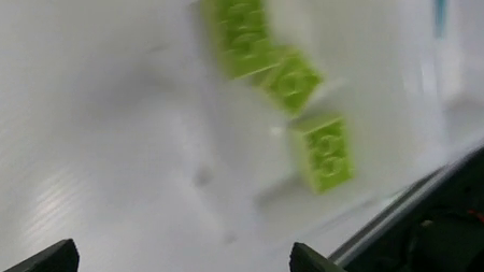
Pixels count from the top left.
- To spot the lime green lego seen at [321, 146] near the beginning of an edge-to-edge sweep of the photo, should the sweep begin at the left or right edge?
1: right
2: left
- 1: right
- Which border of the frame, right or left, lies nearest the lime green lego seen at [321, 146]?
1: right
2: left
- 1: right
